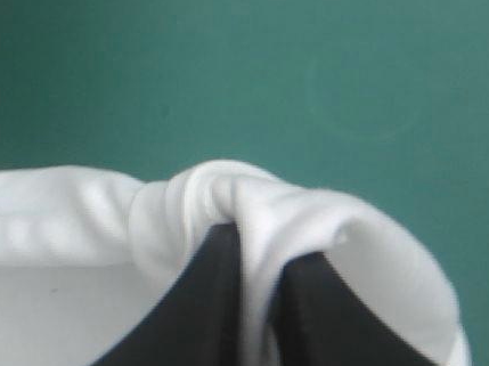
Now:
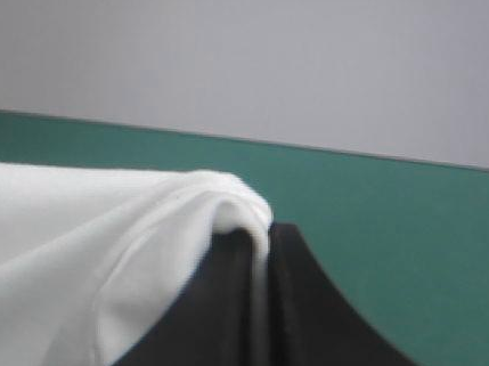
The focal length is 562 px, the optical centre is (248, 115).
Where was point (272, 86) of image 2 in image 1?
out of view
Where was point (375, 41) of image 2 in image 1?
out of view
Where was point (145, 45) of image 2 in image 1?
out of view
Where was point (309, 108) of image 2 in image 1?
out of view
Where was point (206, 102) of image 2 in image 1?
out of view
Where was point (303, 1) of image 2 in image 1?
out of view
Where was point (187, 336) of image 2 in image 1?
on the gripper
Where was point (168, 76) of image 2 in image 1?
out of view
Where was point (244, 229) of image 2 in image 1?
on the gripper
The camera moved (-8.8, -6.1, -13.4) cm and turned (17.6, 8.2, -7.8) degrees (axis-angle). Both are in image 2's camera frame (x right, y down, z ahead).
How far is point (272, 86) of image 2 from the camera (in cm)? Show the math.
In image 1: out of view, so can't triangulate
Estimated depth: about 54.2 cm
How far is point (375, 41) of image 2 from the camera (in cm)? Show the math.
In image 1: out of view, so can't triangulate
Estimated depth: about 60.9 cm
